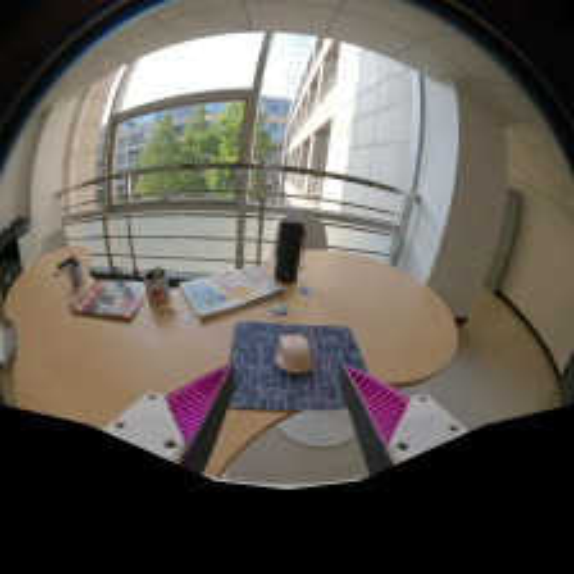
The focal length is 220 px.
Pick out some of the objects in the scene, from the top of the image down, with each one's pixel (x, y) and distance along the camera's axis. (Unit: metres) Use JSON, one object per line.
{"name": "black cylindrical speaker", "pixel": [290, 231], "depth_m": 0.694}
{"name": "chair", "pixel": [316, 237], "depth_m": 1.526}
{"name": "open map book", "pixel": [208, 295], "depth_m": 0.630}
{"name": "red magazine", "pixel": [108, 298], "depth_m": 0.543}
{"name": "beige computer mouse", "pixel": [293, 354], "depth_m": 0.431}
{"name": "dark blue placemat", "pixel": [260, 385], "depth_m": 0.400}

